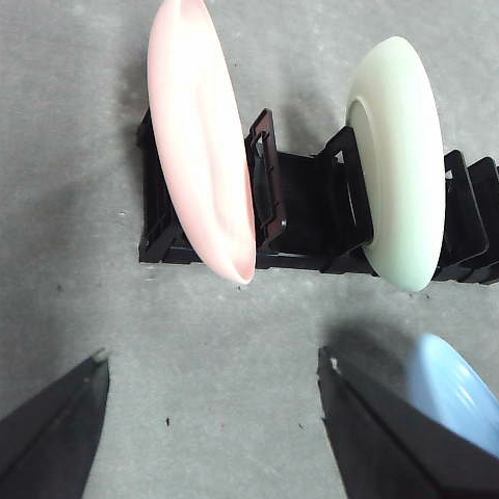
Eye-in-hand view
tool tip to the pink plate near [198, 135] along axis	0.143 m.
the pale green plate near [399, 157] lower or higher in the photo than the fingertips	Higher.
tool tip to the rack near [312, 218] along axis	0.319 m.
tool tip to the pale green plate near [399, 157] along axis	0.199 m.
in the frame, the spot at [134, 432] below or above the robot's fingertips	Below.
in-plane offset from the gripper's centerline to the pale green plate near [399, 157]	Right: 0.117 m / up: 0.021 m.
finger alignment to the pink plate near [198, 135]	Left: 0.010 m / up: 0.041 m.
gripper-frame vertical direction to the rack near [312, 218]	Down.
